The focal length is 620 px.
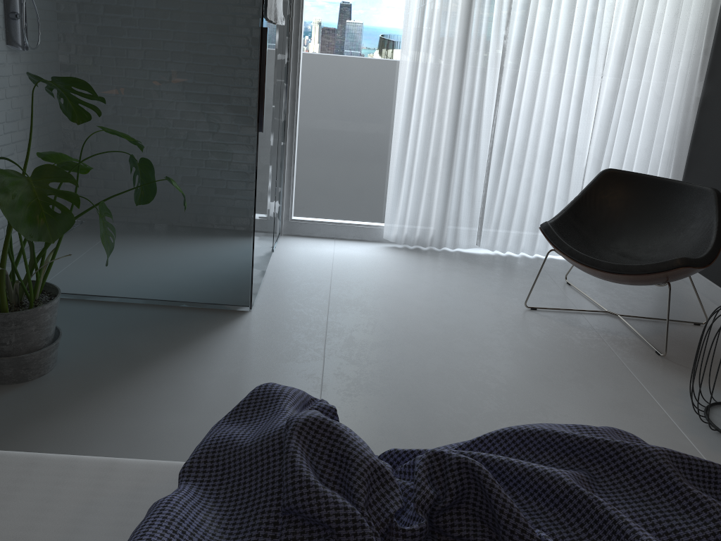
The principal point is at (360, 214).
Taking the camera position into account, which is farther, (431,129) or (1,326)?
(431,129)

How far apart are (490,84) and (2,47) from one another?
8.37 feet

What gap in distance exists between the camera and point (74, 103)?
2243 millimetres

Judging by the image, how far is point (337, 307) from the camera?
9.88ft

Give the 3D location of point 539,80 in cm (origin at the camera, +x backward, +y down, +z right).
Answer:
(-376, -81, 108)

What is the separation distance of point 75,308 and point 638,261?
269cm

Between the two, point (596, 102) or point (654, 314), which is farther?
point (596, 102)

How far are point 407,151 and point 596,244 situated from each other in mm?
1241

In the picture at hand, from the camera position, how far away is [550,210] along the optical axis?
3944mm

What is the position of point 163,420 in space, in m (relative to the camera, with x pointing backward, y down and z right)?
(-2.03, 0.67, -0.64)

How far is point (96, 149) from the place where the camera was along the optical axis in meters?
2.69

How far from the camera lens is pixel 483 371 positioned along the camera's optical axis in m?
2.52

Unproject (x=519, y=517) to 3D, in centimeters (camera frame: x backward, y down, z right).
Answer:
(-86, 42, 22)

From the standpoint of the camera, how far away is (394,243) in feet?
13.3

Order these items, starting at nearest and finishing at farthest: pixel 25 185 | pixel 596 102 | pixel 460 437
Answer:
1. pixel 25 185
2. pixel 460 437
3. pixel 596 102

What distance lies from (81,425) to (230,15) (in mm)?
1630

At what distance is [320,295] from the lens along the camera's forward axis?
3.14m

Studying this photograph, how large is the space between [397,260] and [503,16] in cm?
157

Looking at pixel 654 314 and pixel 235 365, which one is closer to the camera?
pixel 235 365

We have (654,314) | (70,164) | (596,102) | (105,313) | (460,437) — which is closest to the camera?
(460,437)

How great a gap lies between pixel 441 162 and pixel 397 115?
0.41 meters

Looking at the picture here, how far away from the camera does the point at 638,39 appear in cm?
372

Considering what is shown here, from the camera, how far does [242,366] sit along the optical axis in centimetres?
240
